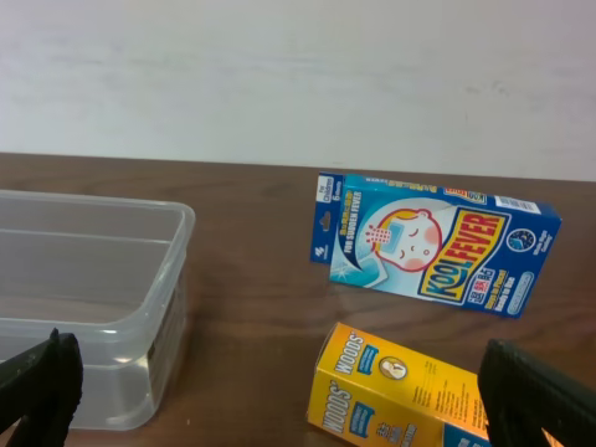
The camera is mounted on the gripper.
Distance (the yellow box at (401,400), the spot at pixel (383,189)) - 17 cm
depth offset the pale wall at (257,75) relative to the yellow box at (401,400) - 33 cm
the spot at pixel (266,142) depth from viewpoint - 59 cm
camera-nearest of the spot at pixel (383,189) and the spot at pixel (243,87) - the spot at pixel (383,189)
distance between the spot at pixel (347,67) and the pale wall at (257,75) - 12 cm
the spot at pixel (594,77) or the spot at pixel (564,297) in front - the spot at pixel (564,297)
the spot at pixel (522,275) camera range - 34 cm
